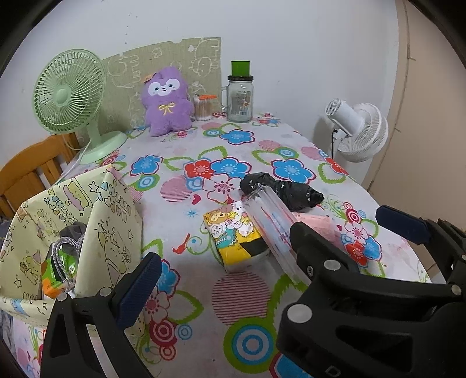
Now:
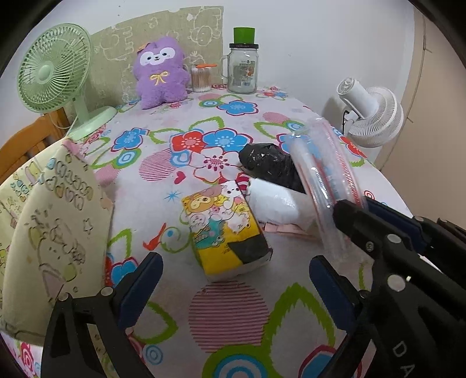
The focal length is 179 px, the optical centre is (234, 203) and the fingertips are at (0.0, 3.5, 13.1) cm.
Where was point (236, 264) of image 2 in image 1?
[247, 257]
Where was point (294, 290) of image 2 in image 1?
[286, 275]
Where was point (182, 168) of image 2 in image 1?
[197, 191]
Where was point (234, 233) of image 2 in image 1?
[243, 236]
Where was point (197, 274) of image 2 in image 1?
[216, 268]
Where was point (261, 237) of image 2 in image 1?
[262, 239]
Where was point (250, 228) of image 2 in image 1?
[254, 233]
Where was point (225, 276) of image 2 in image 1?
[239, 266]
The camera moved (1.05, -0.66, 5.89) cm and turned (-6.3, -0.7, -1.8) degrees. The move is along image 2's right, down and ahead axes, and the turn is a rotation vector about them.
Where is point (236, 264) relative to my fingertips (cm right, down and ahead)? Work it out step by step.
Match in image 1: (247, 257)
Lens distortion: small
Without the rotation = (247, 257) rotated by (6.3, 0.7, 1.8) degrees = (247, 237)
Parallax in y = 237 - 264 = -27 px
Pixels from centre = 237 - 203 = 34 px
Depth = (focal length × move down - pixels from centre × move ahead) / parallax = (179 × (-0.66) - 34 × 5.89) / (-27) = (-118.14 - 200.26) / (-27) = -318.4 / (-27) = 11.8 cm
Right of the camera ≈ 0.1 cm
Down from the camera ≈ 4.2 cm
From the fingertips = (right, down, depth) - fingertips = (0.1, 4.2, 11.8) - (0.0, 3.5, 13.1) = (0.1, 0.7, -1.3) cm
Between the fingers? yes
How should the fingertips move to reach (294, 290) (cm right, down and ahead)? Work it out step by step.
Match in image 1: (286, 275)
Lens distortion: large, but it has little effect on this depth
Without the rotation = (286, 275) rotated by (6.3, 0.7, 1.8) degrees = (284, 255)
Parallax in y = 255 - 290 = -35 px
Pixels from centre = 255 - 203 = 52 px
Depth = (focal length × move down - pixels from centre × move ahead) / parallax = (179 × (-0.66) - 52 × 5.89) / (-35) = (-118.14 - 306.28) / (-35) = -424.42 / (-35) = 12.1 cm
Right of the camera ≈ 4.6 cm
Down from the camera ≈ 6.7 cm
From the fingertips = (right, down, depth) - fingertips = (4.6, 6.7, 12.1) - (0.0, 3.5, 13.1) = (4.6, 3.2, -1.0) cm
Between the fingers? no
